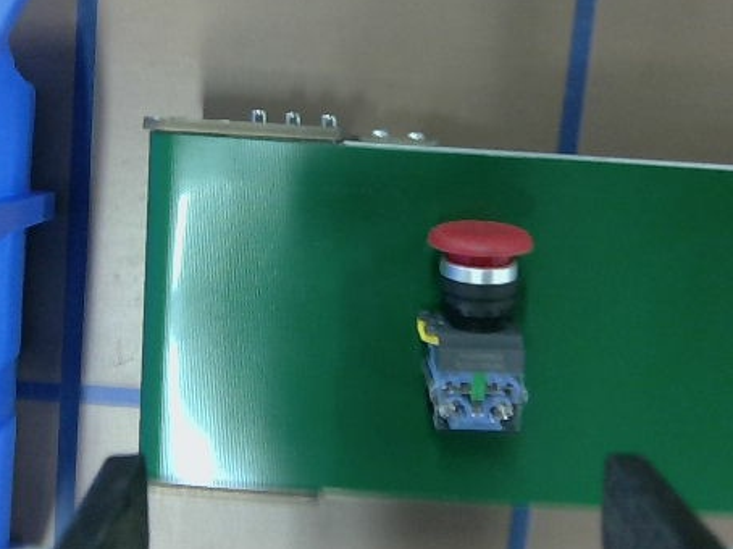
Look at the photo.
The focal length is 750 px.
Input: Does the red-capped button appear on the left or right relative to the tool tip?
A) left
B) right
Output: B
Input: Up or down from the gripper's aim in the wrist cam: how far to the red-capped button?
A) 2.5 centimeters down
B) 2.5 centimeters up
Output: B
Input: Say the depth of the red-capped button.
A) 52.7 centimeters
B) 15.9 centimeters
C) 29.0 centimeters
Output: C
